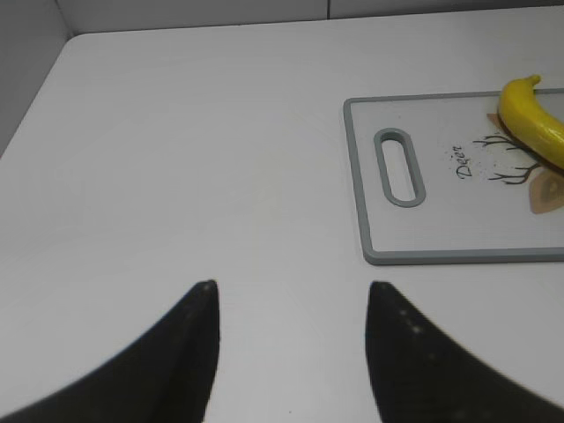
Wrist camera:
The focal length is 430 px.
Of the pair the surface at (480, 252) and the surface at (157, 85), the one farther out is the surface at (157, 85).
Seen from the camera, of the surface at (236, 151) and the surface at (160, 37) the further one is the surface at (160, 37).
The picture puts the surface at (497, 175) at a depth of 438 mm.
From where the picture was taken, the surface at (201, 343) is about 99 mm away.
